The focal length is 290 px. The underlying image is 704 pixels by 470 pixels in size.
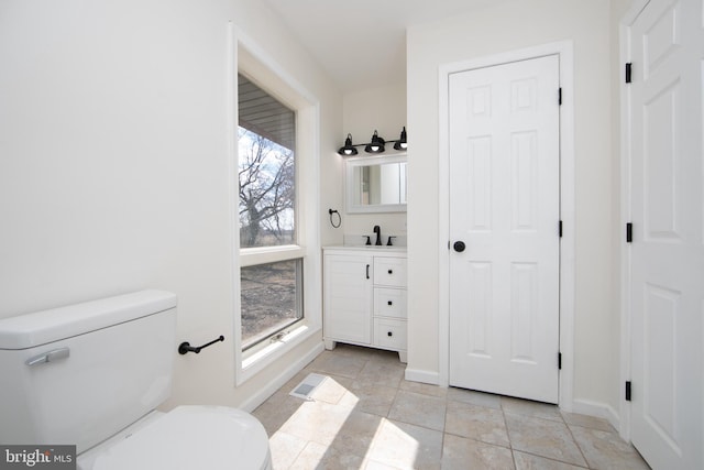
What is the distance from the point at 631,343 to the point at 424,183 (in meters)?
1.38

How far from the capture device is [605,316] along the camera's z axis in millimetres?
1650

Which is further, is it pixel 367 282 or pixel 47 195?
pixel 367 282

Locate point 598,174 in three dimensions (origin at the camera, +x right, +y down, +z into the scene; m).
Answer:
(1.40, -0.34, 1.65)

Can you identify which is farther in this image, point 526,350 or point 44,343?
point 526,350

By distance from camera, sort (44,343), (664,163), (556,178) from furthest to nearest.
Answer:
(556,178) > (664,163) > (44,343)

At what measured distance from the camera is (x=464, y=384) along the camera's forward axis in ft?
6.33

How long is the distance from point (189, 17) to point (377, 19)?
47.9 inches

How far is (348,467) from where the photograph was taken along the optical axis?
4.26 feet

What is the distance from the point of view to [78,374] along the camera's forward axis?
80cm

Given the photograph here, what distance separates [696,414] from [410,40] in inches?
93.2

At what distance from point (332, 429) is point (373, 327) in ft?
3.12

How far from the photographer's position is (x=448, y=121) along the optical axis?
6.32 ft

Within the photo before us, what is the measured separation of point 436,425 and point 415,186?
56.6 inches

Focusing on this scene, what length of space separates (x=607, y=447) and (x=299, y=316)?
6.73ft

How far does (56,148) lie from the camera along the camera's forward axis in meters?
0.89

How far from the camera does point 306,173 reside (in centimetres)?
250

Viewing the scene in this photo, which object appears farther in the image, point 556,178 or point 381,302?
point 381,302

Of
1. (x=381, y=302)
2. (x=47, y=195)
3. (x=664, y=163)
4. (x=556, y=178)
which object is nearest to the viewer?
(x=47, y=195)

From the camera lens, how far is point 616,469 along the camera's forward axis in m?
1.28

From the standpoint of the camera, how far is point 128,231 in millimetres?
1086

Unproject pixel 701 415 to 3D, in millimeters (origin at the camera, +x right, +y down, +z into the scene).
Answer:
(1208, 624, 1009)

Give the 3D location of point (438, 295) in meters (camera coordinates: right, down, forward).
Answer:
(0.59, 0.41, 1.98)
